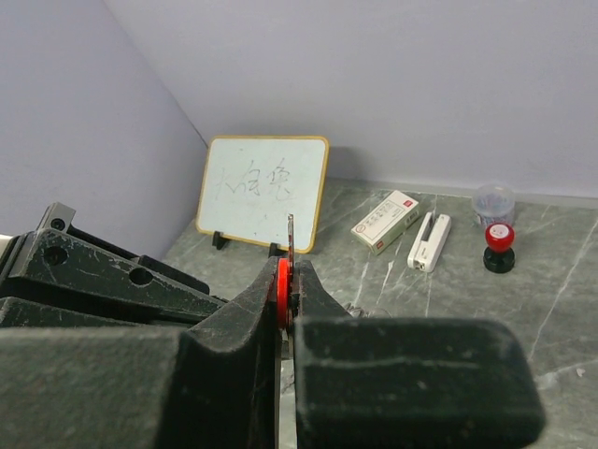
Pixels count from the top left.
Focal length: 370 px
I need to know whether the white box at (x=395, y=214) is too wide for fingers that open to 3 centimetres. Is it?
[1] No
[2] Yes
[2]
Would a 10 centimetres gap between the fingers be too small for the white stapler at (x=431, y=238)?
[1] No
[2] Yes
[1]
